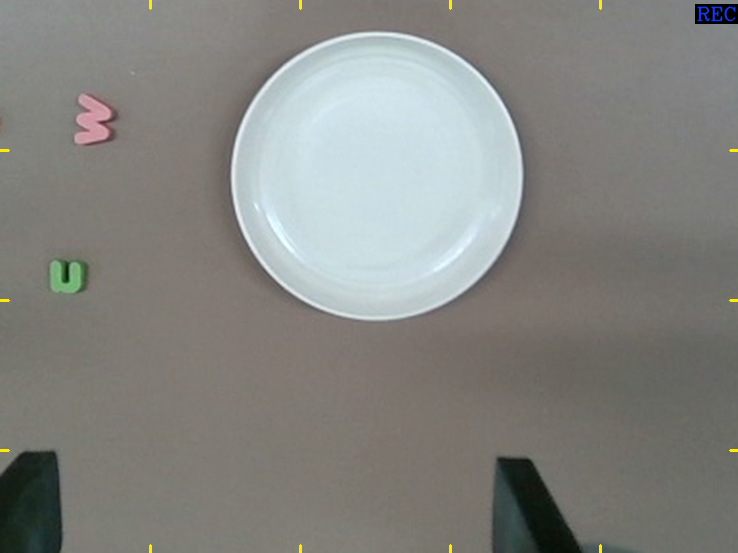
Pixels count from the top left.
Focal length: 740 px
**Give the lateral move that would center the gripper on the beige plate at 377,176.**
47 millimetres to the right, more or less.

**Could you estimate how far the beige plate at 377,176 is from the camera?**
It's about 523 millimetres away.

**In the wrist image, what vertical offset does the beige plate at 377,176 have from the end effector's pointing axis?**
I'd say 37 millimetres up.

